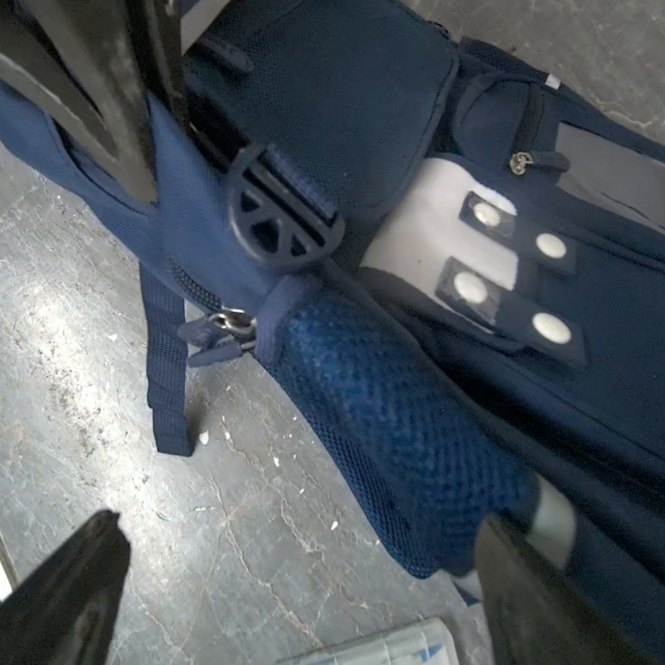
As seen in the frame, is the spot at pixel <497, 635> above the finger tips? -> No
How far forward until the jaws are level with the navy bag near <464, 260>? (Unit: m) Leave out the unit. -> 0.119
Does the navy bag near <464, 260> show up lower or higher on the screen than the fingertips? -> Higher
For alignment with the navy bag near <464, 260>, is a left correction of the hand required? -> No
